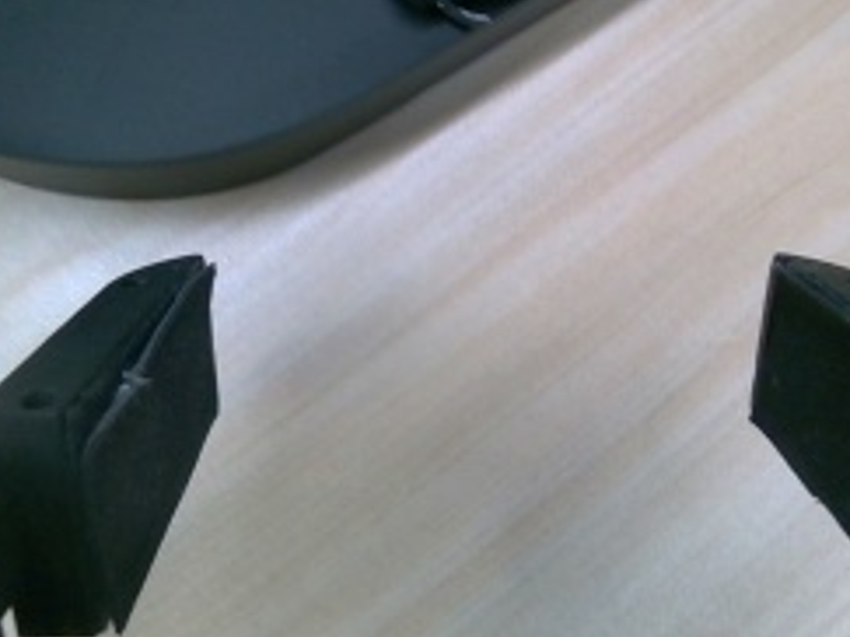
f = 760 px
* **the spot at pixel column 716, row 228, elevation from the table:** 0.00 metres
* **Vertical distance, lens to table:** 0.16 metres
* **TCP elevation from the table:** 0.05 metres
